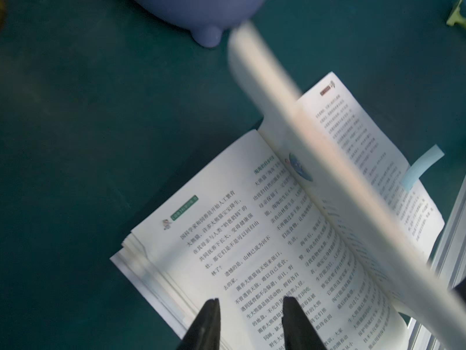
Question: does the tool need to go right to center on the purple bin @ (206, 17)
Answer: no

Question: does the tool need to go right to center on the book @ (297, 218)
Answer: yes

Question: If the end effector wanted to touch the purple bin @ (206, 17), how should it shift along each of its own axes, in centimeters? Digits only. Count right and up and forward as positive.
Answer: [-4.7, 13.6, 18.2]

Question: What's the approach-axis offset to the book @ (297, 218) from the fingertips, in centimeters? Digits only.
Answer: 11.2

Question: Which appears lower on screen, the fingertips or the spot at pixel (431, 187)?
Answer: the fingertips

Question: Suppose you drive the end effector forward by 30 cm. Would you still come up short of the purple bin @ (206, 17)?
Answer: no

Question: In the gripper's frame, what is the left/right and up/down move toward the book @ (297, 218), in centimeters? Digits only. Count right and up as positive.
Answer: [4.9, -4.3]

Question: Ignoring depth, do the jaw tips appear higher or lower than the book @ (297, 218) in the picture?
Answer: lower

